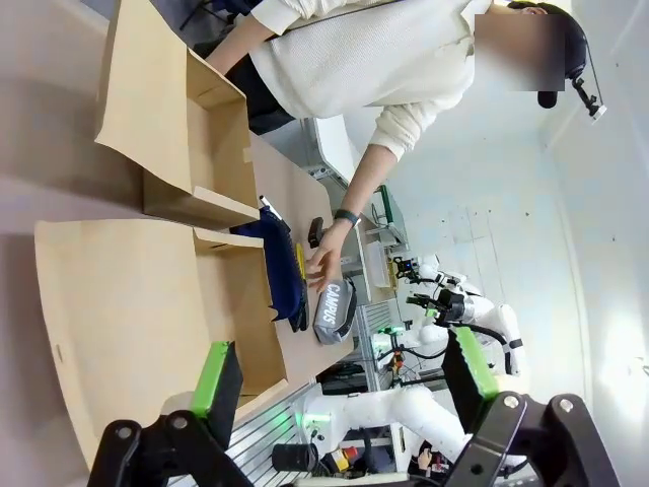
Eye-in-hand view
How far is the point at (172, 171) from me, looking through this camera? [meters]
About 0.392 meters
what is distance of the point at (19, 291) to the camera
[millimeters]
About 260 millimeters
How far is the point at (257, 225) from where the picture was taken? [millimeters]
About 701 millimeters
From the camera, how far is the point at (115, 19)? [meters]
About 0.259 meters
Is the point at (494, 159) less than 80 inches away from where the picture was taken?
No
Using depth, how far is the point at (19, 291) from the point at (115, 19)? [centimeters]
About 27.1 centimeters
